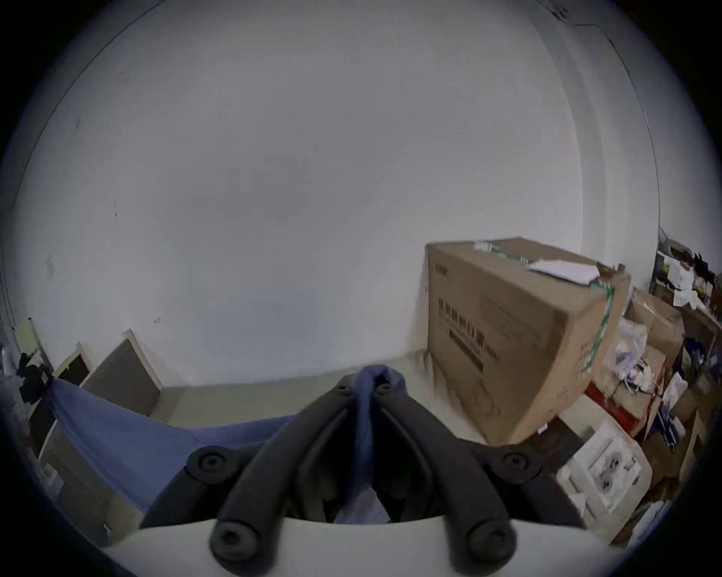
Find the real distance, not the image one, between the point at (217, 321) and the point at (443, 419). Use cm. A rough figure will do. As the crow flies, the point at (217, 321) to the point at (443, 419) is 94cm.
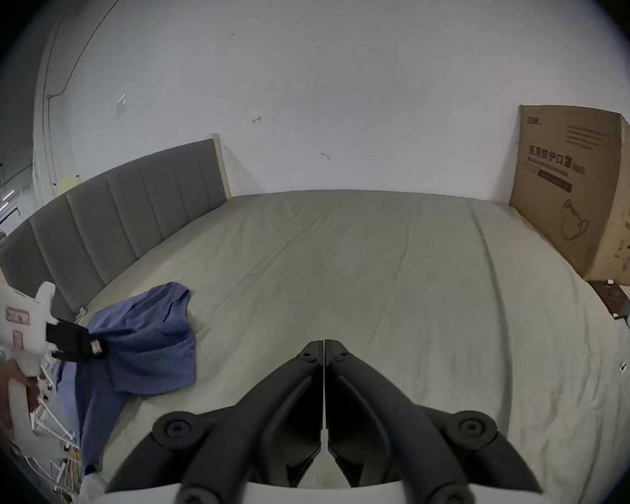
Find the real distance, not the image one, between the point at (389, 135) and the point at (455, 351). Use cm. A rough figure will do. As the crow flies, the point at (389, 135) to the point at (455, 351) is 85cm.
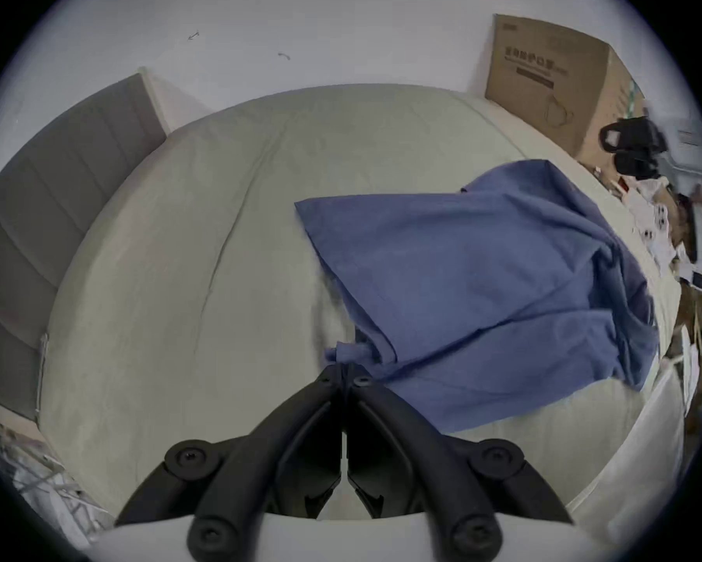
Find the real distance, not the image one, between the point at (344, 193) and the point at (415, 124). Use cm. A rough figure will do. As the crow flies, the point at (344, 193) to the point at (415, 124) is 28cm.
